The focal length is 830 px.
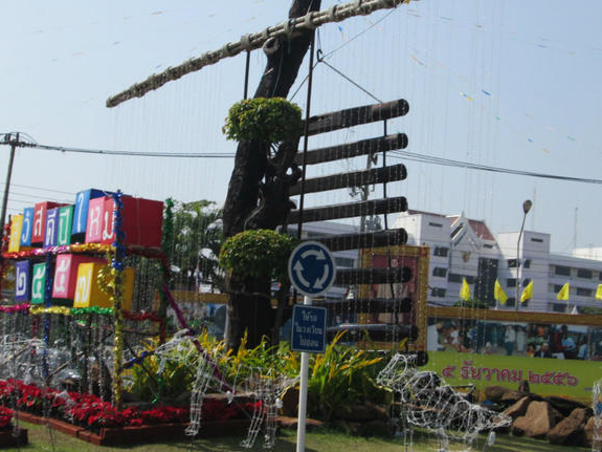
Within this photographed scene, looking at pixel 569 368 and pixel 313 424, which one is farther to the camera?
pixel 569 368

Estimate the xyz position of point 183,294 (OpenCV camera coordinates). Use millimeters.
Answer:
(-4115, 2380, 29172)

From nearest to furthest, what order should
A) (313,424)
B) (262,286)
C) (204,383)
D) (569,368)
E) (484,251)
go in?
1. (204,383)
2. (313,424)
3. (262,286)
4. (569,368)
5. (484,251)

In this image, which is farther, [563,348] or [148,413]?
[563,348]

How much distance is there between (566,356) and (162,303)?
13.6 m

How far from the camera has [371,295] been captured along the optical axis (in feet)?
69.7

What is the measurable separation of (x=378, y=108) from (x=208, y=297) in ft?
47.7

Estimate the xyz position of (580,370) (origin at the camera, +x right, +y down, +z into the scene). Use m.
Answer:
(7.43, 3.83, 22.29)

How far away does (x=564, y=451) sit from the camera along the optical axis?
1299 cm

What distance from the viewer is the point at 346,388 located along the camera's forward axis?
1281cm

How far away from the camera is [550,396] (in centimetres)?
1685

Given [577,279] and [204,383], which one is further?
[577,279]

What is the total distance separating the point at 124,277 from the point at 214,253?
22220mm

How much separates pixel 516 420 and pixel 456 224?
56227mm

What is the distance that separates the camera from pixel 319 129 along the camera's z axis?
1705cm

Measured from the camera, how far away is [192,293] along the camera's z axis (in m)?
30.6

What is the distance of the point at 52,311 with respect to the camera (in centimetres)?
1404

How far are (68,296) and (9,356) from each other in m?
1.65

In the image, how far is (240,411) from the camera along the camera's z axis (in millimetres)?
11673

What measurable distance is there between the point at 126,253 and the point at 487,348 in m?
13.4

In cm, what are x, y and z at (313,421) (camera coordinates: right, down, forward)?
(18, 286, 1234)

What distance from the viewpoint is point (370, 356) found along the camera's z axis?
14.6m

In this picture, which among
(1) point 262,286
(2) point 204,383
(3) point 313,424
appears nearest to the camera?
(2) point 204,383
